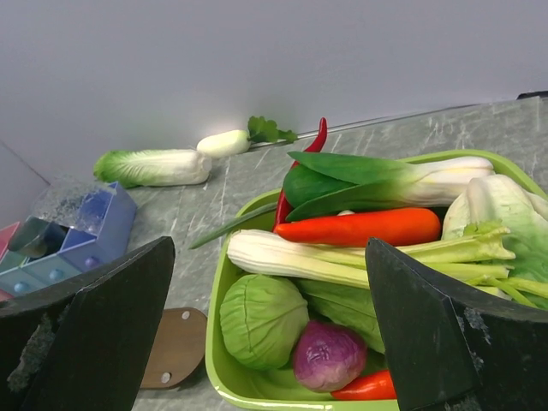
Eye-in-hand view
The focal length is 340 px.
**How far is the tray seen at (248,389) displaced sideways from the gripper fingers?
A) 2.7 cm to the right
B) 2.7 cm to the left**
B

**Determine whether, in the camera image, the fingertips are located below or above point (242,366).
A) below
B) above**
B

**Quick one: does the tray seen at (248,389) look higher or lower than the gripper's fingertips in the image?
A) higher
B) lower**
B

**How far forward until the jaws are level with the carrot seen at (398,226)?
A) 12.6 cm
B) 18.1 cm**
A

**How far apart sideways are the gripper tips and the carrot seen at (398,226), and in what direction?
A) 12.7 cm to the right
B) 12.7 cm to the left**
A

